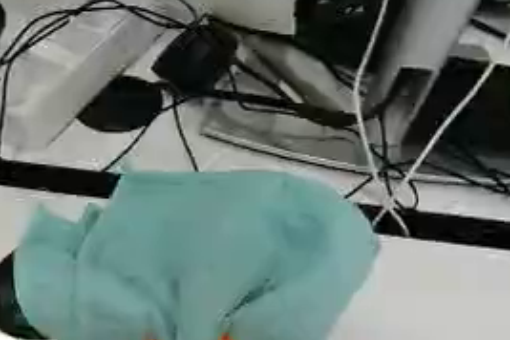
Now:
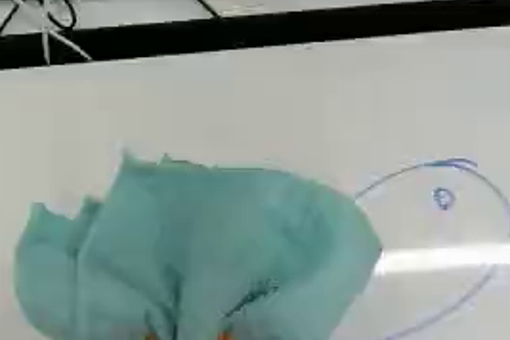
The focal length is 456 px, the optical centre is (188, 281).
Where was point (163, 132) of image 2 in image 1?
[497, 320]
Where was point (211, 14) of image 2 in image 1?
out of view
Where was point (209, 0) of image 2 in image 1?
out of view
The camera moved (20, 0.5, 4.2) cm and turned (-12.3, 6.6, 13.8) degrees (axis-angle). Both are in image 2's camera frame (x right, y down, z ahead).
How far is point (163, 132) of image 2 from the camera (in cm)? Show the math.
In image 1: (497, 320)
Lens distortion: small
With the camera's turn undone = (497, 320) rotated by (12.3, -6.6, -13.8) degrees = (420, 158)
Shift in x = 420 − 163 = 257 px
Pixels from centre = 420 − 188 = 232 px
Depth = (focal length × move right − pixels from centre × move ahead) ÷ shift = (456 × 20 − 232 × 4.2) ÷ 257 = (9120 − 974.4) ÷ 257 = 8145.6 ÷ 257 = 31.7 cm
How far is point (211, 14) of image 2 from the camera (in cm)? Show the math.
In image 1: out of view, so can't triangulate
Depth by eye ≈ 34.4 cm
